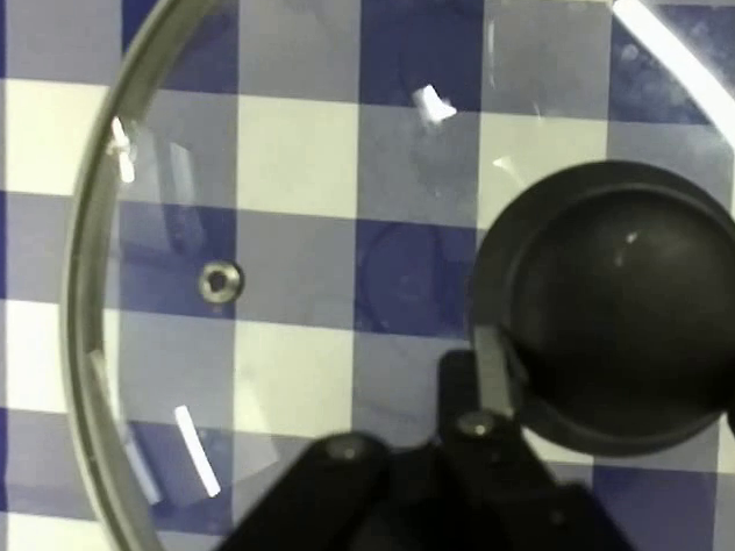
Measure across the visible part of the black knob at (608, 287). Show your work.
Physical size: about 5.8 cm
Opposite edges: (546, 176), (692, 436)
Apparent size = sqrt((692 - 546)^2 + (436 - 176)^2) = 298 px
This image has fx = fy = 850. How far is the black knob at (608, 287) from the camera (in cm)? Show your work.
Depth = focal length * physical size / apparent size = 850 * 5.8 / 298 = 16.5 cm
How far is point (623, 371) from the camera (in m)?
0.155
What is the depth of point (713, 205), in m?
0.167
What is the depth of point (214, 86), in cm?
31.0
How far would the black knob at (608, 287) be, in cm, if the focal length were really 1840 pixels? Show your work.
Depth = focal length * physical size / apparent size = 1840 * 5.8 / 298 = 35.8 cm
